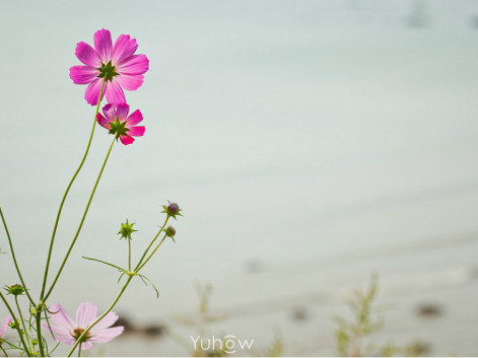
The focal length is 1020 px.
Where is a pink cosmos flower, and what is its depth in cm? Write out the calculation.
Pixel: (81, 324)
Endpoints: (44, 324), (123, 330)
Size in the image = sqrt((123 - 44)**2 + (330 - 324)**2) = 79 px
Actual size ~ 7.1 cm
Distance = focal length * actual size / size in the image = 1020 * 7.1 / 79 = 91.7 cm
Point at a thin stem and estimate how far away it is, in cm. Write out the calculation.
Pixel: (67, 192)
Endpoints: (41, 297), (104, 82)
Size in the image = sqrt((104 - 41)**2 + (297 - 82)**2) = 224 px
Actual size ~ 17.4 cm
Distance = focal length * actual size / size in the image = 1020 * 17.4 / 224 = 79.2 cm
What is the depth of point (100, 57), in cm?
93.5
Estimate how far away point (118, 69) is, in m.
0.94
